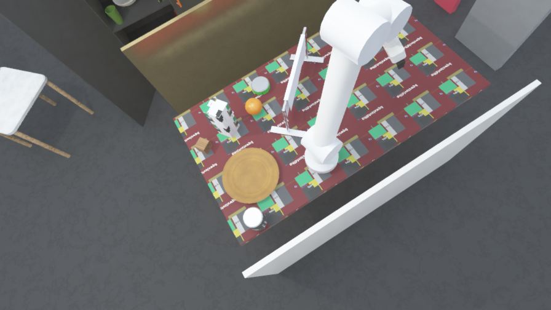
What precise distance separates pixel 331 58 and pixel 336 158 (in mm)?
529

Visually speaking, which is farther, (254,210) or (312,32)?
(312,32)

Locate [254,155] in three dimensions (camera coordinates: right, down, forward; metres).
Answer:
(-0.090, 0.004, 1.255)

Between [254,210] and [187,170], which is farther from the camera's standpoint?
[187,170]

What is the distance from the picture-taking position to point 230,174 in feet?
4.063

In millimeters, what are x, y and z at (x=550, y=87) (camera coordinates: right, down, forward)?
(1774, -434, 1898)

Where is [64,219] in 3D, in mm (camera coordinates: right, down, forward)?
(-1464, 447, 2046)

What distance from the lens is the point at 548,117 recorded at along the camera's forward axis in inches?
72.11

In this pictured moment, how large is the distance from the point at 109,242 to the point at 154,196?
400 millimetres

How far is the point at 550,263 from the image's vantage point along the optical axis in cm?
155.9

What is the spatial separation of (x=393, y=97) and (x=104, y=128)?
2083mm

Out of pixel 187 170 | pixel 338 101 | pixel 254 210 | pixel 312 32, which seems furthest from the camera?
pixel 187 170

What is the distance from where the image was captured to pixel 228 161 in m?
1.255

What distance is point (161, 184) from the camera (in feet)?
6.683

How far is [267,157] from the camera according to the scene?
4.067 feet

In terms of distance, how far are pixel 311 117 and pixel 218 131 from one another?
418 mm

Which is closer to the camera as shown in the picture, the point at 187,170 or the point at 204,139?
the point at 204,139

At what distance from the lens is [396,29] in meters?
0.810

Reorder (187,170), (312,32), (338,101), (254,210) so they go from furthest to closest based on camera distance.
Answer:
1. (187,170)
2. (312,32)
3. (254,210)
4. (338,101)

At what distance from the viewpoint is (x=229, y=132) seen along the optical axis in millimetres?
1260

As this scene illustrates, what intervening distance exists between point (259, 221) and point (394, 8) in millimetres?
769

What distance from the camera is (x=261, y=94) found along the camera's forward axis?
1359 mm

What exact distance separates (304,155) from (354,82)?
48.3 cm
